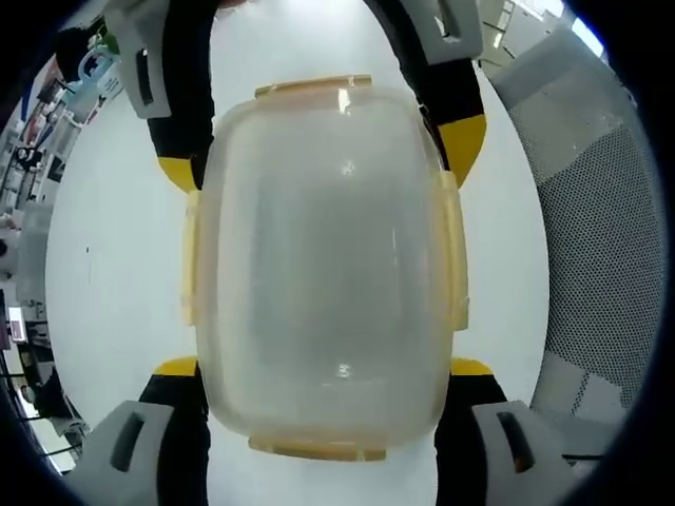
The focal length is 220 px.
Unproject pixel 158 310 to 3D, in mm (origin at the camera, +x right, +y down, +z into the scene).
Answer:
(-167, 52, 162)

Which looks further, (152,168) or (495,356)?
(152,168)

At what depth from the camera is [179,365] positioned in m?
0.071

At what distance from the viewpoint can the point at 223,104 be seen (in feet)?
0.606

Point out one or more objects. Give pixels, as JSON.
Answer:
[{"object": "long side latches", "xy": [455, 265]}, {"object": "clear plastic food container", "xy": [322, 269]}, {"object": "white worktop", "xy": [117, 273]}, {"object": "short end latches", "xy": [313, 88]}]

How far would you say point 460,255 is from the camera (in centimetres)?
7.3

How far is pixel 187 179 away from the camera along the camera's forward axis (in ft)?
0.293

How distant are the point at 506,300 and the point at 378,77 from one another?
0.231 metres

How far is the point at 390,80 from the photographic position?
164 millimetres

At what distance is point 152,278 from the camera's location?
0.167 meters

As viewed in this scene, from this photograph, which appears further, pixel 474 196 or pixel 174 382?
pixel 474 196

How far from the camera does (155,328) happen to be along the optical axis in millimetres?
161

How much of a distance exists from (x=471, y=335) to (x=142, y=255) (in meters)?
0.308

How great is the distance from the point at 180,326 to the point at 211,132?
0.529 feet

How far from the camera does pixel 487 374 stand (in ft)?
0.219

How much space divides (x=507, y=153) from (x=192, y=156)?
0.798 feet

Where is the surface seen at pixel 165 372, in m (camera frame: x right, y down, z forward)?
(-0.067, 0.047, 0.062)
